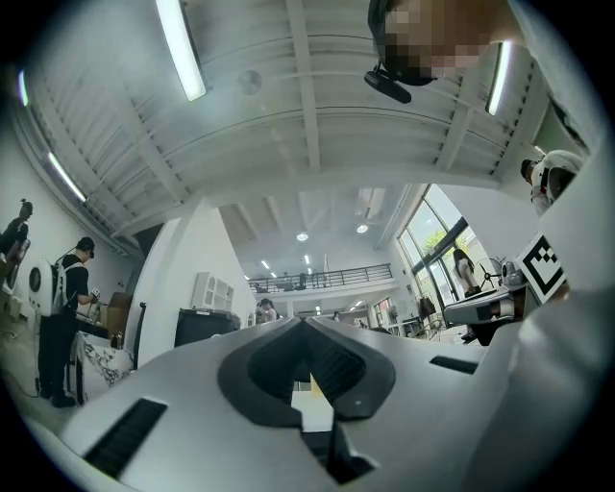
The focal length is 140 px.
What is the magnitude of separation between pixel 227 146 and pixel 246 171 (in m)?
0.38

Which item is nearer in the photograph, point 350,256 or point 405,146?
point 405,146

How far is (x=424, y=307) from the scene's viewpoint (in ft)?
13.69

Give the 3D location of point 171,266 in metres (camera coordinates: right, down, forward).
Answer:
(-1.230, 0.187, 1.049)

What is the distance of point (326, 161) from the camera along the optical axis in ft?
5.32

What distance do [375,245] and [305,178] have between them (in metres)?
7.06

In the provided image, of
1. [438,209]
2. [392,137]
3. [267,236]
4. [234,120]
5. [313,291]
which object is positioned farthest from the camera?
[267,236]

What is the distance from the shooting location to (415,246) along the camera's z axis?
5.26 m

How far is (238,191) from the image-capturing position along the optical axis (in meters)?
1.57

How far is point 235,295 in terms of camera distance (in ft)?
11.50

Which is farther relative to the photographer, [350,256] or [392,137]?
[350,256]

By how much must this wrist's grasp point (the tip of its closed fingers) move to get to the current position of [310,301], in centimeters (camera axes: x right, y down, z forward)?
(21.4, 251.2, 642.9)

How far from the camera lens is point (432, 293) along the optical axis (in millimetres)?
4339

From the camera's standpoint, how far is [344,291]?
6.31 m

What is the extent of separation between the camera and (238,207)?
5.58 m

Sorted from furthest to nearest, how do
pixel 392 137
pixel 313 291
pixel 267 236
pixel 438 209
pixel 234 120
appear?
pixel 267 236, pixel 313 291, pixel 438 209, pixel 392 137, pixel 234 120

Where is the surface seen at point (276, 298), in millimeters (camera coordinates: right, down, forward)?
(-1339, 2348, 6280)

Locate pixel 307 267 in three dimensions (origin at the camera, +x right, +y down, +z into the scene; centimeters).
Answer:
(10.0, 113.7, 767.7)

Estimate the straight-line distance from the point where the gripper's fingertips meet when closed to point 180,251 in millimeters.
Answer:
1628

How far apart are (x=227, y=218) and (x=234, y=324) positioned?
581.3cm

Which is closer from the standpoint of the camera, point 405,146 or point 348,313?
point 405,146

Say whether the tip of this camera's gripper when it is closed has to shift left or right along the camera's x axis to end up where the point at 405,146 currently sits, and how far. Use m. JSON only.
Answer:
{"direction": "right", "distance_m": 1.258}

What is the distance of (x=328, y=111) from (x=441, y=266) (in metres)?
5.64

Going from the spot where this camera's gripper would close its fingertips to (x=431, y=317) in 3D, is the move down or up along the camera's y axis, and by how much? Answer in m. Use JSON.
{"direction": "down", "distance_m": 2.534}

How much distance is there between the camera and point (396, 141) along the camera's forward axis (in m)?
1.38

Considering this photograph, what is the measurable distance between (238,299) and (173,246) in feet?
9.48

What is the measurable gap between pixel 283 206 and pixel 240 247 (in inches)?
136.51
